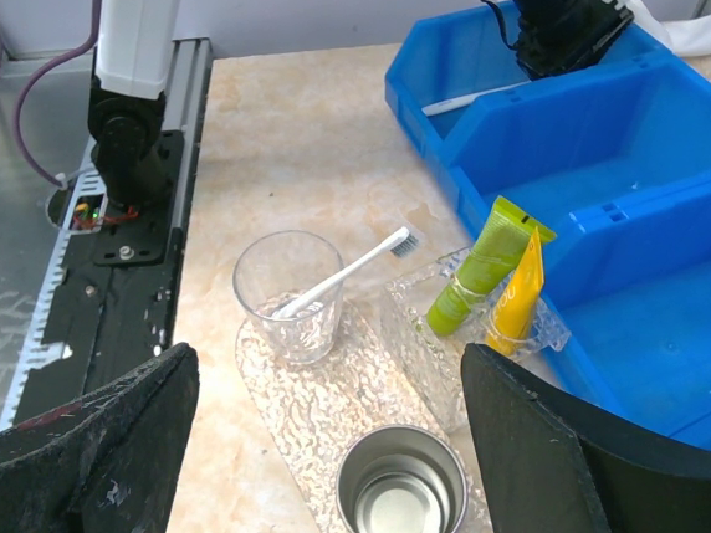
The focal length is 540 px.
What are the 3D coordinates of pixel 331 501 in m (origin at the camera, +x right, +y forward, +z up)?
(-0.018, 0.390, -0.173)

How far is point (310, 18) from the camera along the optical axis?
30.12 inches

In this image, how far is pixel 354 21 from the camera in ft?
2.541

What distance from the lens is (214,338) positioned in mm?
478

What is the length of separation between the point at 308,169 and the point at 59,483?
21.66 inches

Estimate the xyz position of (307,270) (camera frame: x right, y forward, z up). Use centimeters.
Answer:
(-4.1, 45.5, -0.3)

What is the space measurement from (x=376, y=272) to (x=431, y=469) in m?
0.213

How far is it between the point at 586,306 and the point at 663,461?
44.0cm

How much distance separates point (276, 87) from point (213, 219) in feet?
0.756

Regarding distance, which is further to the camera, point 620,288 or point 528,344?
point 620,288

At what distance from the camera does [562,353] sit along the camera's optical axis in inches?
15.68

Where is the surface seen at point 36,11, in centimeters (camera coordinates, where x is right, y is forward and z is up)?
(-43.2, 72.2, 34.5)

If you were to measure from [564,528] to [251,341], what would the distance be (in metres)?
0.410

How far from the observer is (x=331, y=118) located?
658 millimetres

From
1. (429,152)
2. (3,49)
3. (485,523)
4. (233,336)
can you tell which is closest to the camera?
(485,523)

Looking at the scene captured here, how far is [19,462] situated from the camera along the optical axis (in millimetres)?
68

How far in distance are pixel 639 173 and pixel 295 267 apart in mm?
382

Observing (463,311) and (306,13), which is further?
(306,13)

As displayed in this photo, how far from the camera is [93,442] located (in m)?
0.084

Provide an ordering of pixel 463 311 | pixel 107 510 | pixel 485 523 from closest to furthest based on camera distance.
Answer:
1. pixel 107 510
2. pixel 485 523
3. pixel 463 311

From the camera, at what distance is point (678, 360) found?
0.444 metres

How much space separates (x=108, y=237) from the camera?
54.0 centimetres

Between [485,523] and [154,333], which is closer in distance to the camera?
[485,523]
